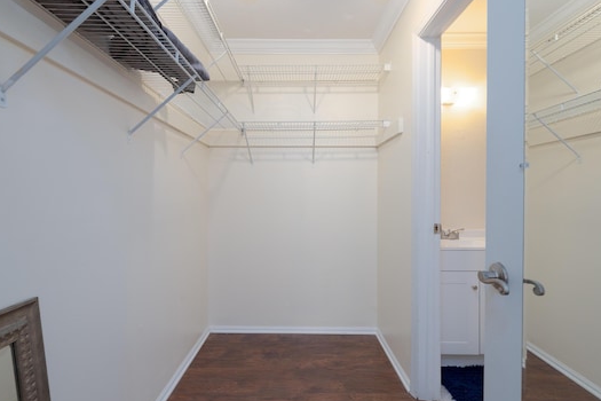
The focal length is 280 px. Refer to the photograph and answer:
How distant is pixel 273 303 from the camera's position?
8.70 ft

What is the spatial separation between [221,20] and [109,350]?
2334 millimetres

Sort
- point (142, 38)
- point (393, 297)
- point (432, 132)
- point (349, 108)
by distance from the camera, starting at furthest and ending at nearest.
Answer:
point (349, 108), point (393, 297), point (432, 132), point (142, 38)

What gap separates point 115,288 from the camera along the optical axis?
1287 mm

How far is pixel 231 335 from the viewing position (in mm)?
2591

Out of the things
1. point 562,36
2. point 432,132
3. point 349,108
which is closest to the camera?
point 562,36

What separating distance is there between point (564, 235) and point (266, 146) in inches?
87.8

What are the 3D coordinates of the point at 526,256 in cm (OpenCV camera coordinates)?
(65, 16, 81)

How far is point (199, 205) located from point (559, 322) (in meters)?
2.34

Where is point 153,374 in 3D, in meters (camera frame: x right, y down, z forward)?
(-0.86, 1.01, 1.64)

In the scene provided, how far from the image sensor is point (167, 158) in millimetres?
1840

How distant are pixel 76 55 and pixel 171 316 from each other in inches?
61.2

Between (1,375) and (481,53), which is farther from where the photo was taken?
(481,53)

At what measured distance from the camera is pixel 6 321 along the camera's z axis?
2.56ft

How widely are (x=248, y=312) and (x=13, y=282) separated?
6.65 feet

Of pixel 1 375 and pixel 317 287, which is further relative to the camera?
pixel 317 287

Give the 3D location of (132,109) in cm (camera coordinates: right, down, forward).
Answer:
(-86, -46, 144)

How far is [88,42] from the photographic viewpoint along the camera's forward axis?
111cm

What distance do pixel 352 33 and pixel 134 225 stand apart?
225 cm

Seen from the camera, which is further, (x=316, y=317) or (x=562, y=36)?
(x=316, y=317)

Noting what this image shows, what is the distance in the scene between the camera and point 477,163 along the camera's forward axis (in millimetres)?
2474

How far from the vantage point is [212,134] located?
2.61 meters

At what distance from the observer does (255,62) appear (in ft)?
8.52
